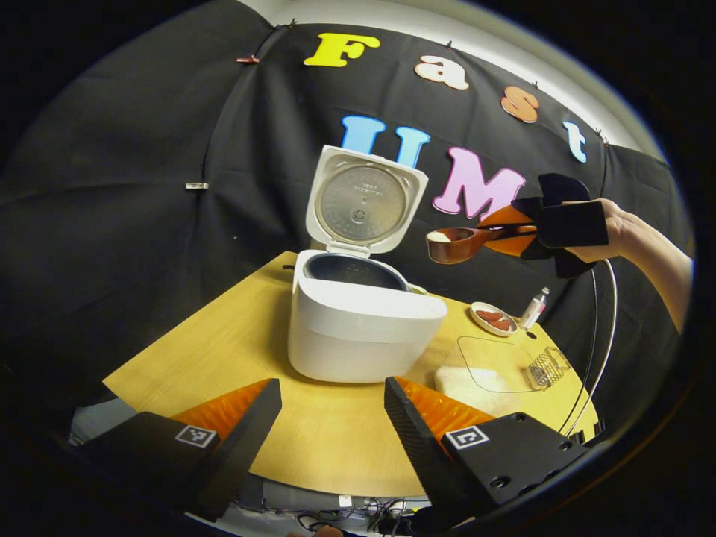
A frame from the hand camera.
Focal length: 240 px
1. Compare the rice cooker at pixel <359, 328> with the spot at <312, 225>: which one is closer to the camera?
the rice cooker at pixel <359, 328>
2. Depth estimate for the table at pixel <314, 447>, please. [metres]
0.227 m
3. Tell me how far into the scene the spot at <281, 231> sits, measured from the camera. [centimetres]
90.3 cm
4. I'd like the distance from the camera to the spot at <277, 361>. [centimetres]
37.0 cm
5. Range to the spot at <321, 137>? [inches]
30.3 in
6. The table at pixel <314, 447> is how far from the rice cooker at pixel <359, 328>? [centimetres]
20.1 cm
